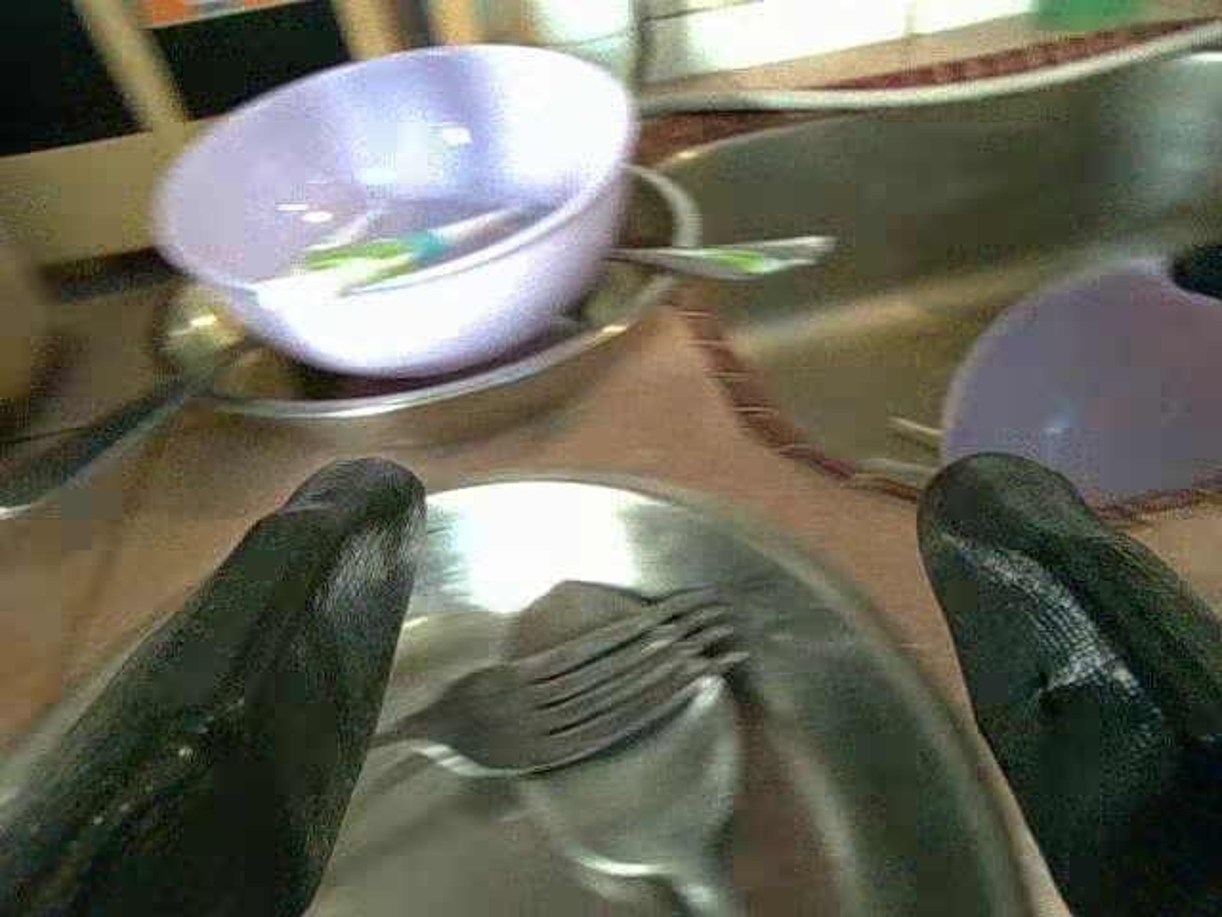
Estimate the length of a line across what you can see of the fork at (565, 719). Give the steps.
Actual span ≈ 2.3 cm
Opposite edges: (541, 652), (580, 757)
Apparent span = sqrt((580 - 541)^2 + (757 - 652)^2) = 112 px
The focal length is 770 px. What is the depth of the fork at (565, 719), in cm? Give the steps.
Distance from the camera = focal length * actual span / apparent span = 770 * 2.3 / 112 = 15.8 cm
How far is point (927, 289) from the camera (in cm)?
49.1
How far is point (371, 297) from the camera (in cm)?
18.9
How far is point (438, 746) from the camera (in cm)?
15.5
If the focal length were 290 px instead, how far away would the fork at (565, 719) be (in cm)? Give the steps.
Distance from the camera = focal length * actual span / apparent span = 290 * 2.3 / 112 = 6.0 cm
